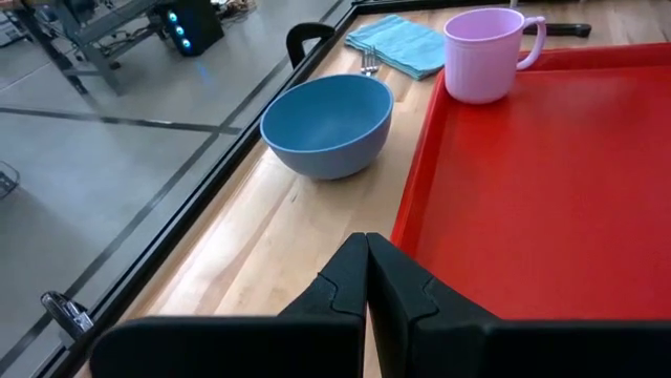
(1) If this photo were printed mirror-reversed across a two-page spread, which page would the tray at (535,218) be on, left or right?
1: left 2: right
Solution: 1: left
(2) Would it be wrong to say the pink mug is in the left half of the picture?
1: yes 2: no
Solution: 1: yes
(3) If the pink mug were pushed sideways toward the image's middle, would it go left or right?
1: left 2: right
Solution: 1: left
